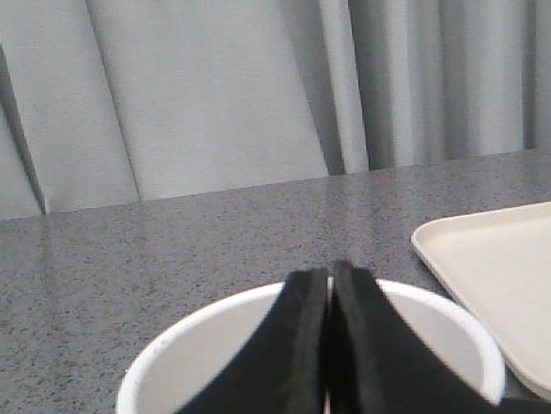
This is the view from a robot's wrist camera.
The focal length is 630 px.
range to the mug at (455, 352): 0.20 metres.
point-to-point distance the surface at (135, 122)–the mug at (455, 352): 0.48 metres.
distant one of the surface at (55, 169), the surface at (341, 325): The surface at (55, 169).
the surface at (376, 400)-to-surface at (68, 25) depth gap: 0.50 metres.
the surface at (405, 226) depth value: 0.48 metres.
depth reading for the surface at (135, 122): 0.63 metres.
